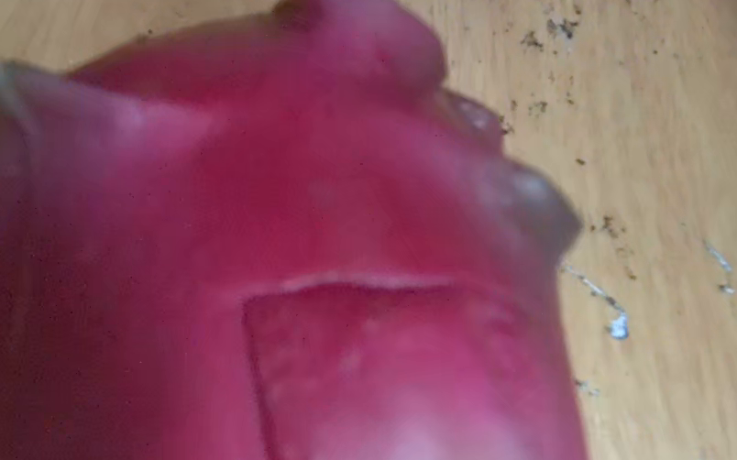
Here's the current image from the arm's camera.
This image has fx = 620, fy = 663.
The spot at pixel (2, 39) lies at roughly 15.0 cm from the camera.
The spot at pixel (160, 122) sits 6.5 cm from the camera.
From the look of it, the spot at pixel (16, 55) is 14.9 cm from the camera.
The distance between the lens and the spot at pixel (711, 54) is 22.6 cm.
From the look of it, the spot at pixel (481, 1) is 21.0 cm from the camera.
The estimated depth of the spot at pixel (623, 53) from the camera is 21.5 cm.
